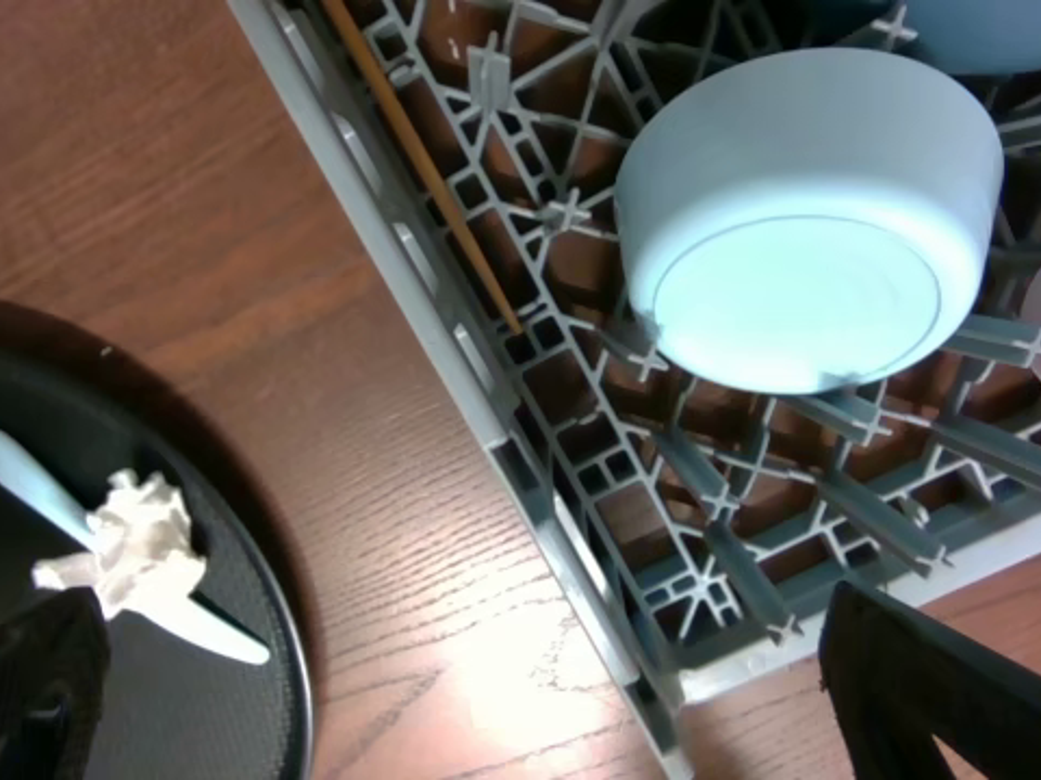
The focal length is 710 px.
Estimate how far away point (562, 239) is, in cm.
30.3
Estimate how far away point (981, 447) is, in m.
0.27
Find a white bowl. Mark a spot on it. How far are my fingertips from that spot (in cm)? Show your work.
Where the fingertips would meet: pixel (462, 644), depth ≈ 9.5 cm
White bowl: pixel (810, 180), depth ≈ 18.3 cm
Ahead = object depth − fingertip depth = 18.3 − 9.5 = 8.8 cm
Right of the fingertips ≈ 9.1 cm
Down from the fingertips ≈ -8.9 cm
Total distance = √(ahead² + right² + down²) = √(8.8² + 9.1² + (-8.9)²) = 15.5 cm
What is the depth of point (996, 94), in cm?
25.4
